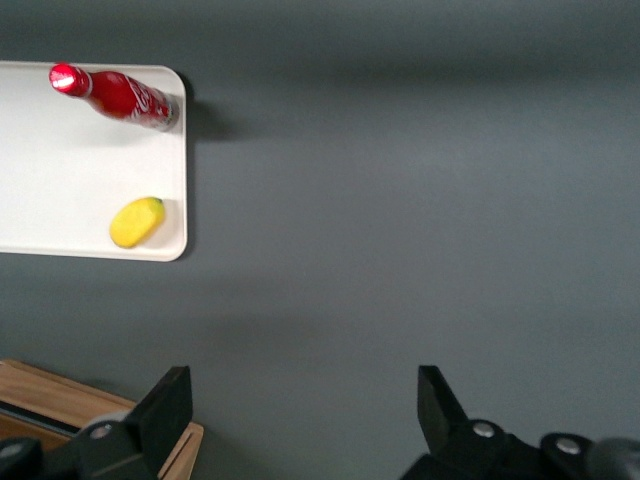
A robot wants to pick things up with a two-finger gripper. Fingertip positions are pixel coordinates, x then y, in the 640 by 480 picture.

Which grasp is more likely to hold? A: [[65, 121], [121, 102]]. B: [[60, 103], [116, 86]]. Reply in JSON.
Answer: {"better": "B", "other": "slips"}

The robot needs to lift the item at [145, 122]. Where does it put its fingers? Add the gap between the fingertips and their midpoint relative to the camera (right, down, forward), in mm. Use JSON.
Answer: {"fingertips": [[88, 114], [101, 65]], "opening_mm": 50, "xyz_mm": [-228, -150, 380]}

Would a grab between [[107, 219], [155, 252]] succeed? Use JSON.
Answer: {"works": true}

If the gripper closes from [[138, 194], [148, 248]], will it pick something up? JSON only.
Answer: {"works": true}

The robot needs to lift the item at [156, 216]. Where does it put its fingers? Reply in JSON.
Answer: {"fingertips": [[141, 250], [143, 193]]}

